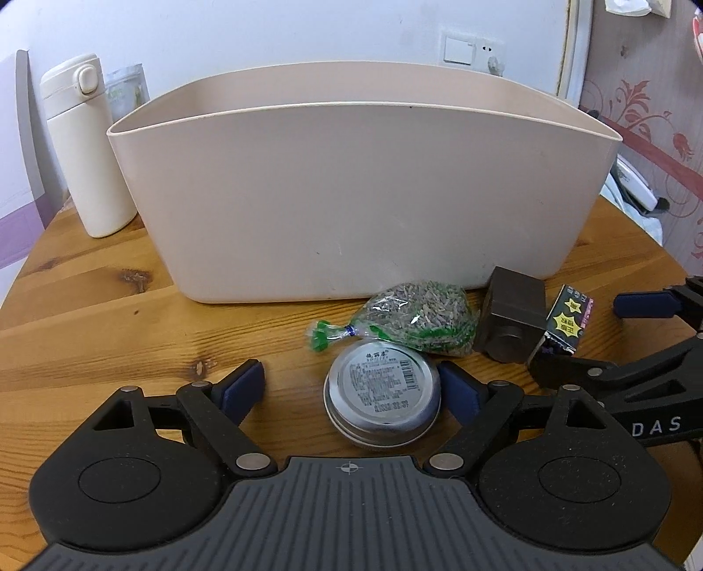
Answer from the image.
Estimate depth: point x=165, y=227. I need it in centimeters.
13.7 centimeters
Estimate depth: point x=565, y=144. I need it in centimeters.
11.4 centimeters
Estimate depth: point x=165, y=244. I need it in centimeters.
14.7 centimeters
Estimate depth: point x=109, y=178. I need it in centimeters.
22.7 centimeters
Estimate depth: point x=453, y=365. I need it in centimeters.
13.2 centimeters
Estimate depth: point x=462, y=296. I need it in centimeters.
15.5 centimeters
